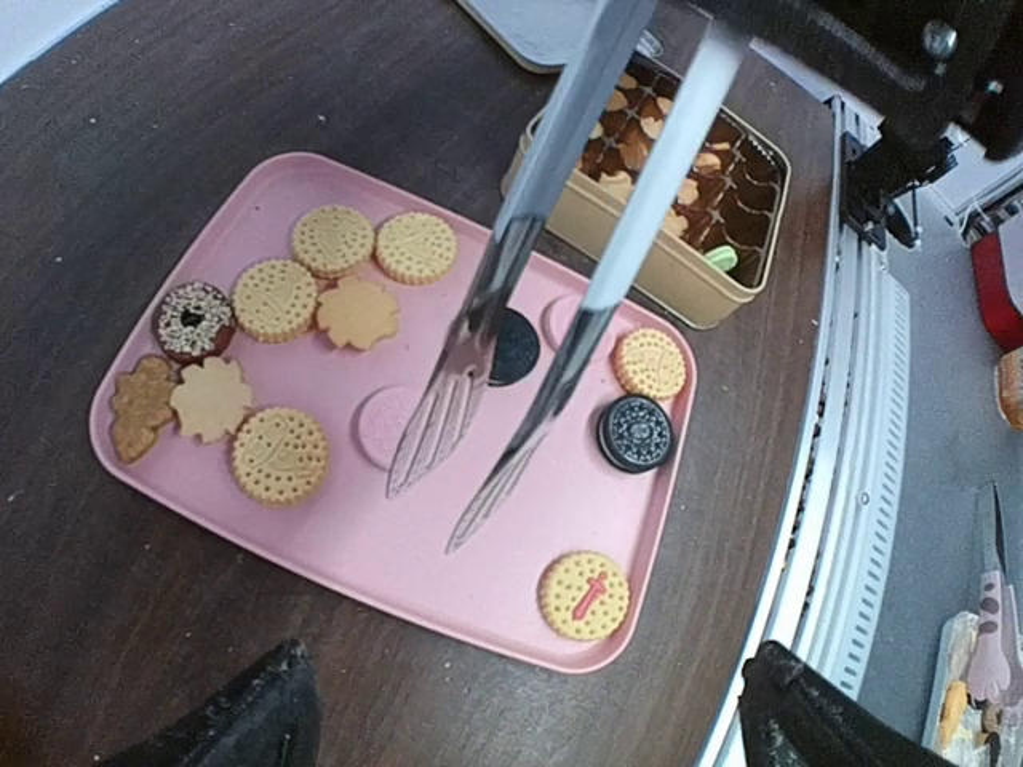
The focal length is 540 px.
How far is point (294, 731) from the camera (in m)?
0.081
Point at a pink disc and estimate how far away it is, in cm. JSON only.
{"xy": [386, 414], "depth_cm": 26.8}
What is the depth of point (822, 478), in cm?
36.0
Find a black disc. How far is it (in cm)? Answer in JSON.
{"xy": [633, 427], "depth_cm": 30.3}
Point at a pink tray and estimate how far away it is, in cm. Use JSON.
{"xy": [371, 547], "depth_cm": 24.8}
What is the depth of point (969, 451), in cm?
44.6
